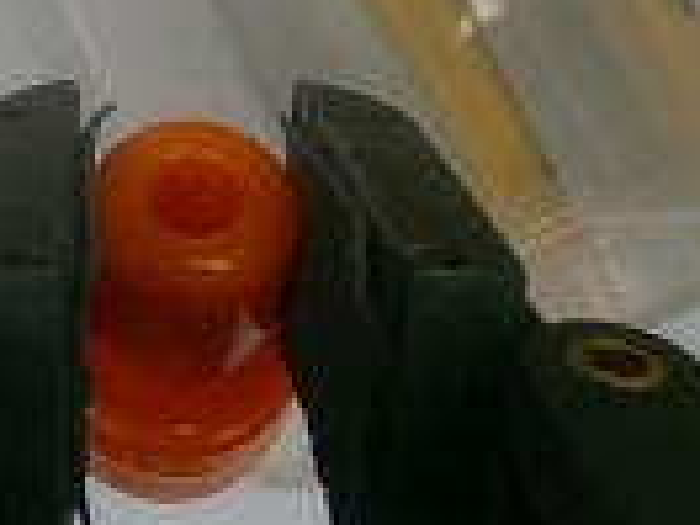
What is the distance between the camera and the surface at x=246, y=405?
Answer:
about 10.9 centimetres
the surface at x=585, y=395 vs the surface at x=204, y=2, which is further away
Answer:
the surface at x=204, y=2
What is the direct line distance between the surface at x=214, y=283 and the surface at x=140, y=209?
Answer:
about 0.9 centimetres
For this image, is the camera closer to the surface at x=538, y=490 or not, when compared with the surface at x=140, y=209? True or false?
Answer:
true
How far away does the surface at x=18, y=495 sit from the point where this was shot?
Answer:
about 7.9 centimetres
